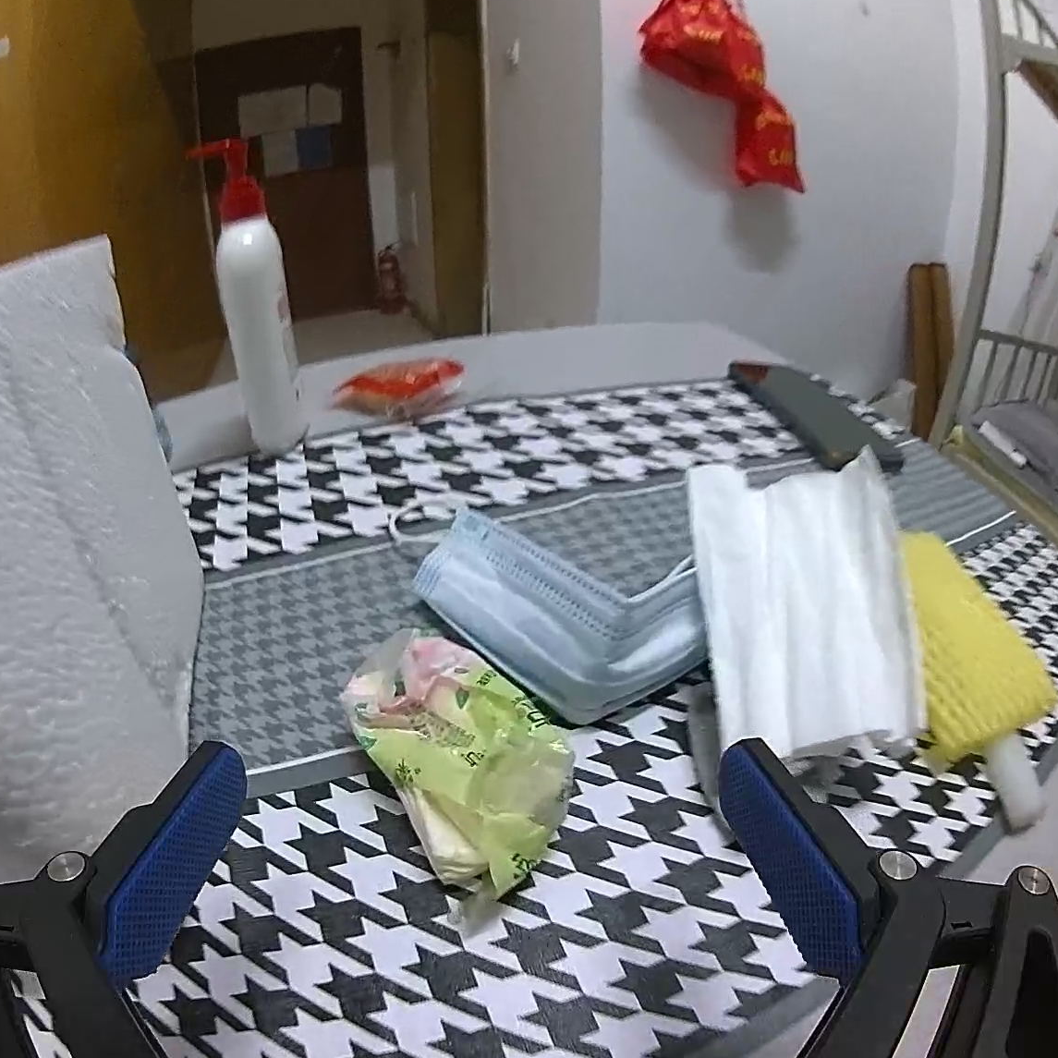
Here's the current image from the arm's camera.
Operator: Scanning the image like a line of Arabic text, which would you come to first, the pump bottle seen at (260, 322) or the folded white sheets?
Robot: The folded white sheets.
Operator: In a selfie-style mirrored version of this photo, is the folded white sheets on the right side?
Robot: No.
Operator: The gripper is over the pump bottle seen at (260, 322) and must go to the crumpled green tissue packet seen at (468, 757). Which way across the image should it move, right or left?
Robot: Right.
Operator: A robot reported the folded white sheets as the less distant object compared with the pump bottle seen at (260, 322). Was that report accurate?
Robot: Yes.
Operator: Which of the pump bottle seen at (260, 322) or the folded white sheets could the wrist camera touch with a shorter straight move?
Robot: The folded white sheets.
